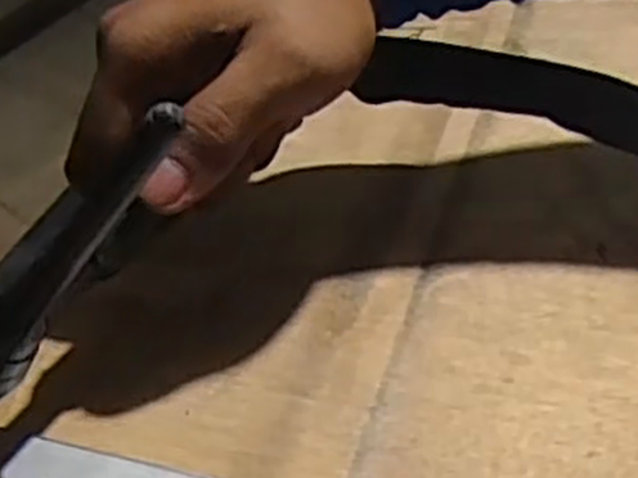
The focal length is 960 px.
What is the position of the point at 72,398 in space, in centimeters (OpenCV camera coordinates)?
(-8.7, 5.7, 33.8)

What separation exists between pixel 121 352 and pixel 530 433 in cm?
15.3

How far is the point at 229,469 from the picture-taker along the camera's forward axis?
31.3 cm

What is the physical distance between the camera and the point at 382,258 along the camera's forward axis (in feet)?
1.350

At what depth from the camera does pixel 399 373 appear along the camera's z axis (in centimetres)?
35.3

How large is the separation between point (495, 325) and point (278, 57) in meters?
0.136

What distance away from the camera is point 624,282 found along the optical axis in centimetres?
39.7

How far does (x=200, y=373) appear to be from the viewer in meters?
0.354

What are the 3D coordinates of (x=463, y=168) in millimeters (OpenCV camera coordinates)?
(70, -32, 467)

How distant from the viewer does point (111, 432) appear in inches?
12.79

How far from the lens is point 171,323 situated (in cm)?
37.2

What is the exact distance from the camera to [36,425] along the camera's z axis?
1.070 ft

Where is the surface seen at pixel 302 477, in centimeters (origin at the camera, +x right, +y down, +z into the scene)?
(-0.5, 7.9, 31.0)

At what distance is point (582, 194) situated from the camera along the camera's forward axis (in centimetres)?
44.6
